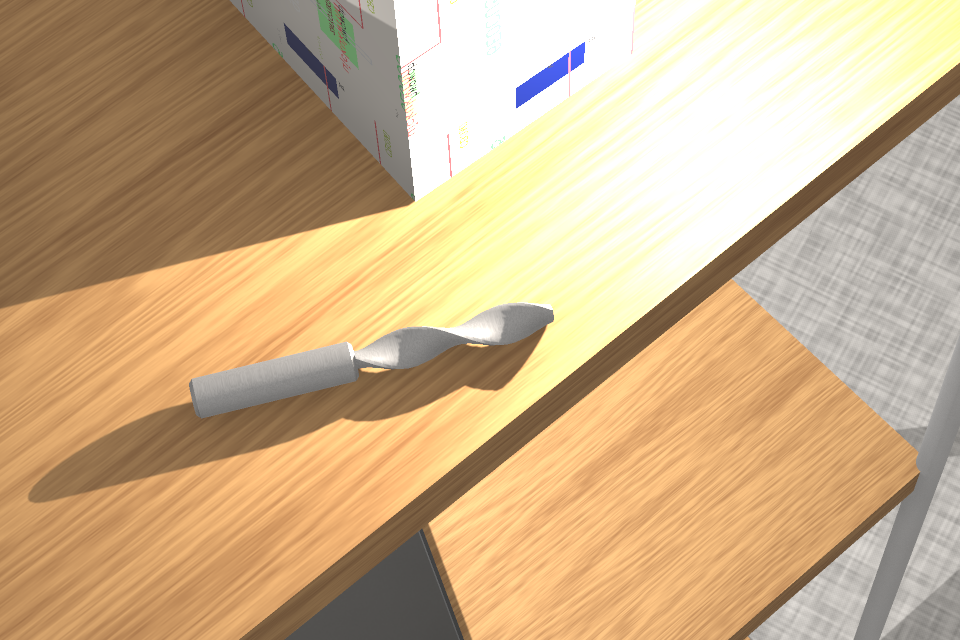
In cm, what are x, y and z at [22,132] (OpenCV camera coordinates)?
(-10.9, -4.5, 51.8)

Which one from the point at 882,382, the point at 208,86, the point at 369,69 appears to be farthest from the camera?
the point at 882,382

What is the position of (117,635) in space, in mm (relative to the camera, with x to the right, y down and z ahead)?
(-76, 66, 457)

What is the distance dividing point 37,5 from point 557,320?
155mm

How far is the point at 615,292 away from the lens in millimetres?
493

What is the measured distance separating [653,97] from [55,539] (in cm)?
17.3

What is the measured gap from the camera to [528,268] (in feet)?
1.629

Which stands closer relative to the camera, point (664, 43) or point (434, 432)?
point (434, 432)

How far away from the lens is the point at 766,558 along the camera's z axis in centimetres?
79.6

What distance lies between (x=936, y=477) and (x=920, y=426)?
378 millimetres

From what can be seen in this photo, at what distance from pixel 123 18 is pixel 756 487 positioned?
36.2 cm

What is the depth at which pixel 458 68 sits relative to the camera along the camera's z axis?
47.3 cm

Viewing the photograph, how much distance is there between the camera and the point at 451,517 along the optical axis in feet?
2.651

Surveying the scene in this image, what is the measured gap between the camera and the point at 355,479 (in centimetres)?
47.3

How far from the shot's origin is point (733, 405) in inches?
32.53

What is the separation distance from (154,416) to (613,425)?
36.4 cm

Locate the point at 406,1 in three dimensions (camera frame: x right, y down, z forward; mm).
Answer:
(-15, -64, 440)

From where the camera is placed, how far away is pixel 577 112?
0.516m

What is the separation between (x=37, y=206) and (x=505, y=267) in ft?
0.362

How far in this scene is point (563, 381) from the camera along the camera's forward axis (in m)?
0.484

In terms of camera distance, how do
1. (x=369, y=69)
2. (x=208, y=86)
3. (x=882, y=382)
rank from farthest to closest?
(x=882, y=382) > (x=208, y=86) > (x=369, y=69)

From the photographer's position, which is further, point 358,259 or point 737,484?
point 737,484
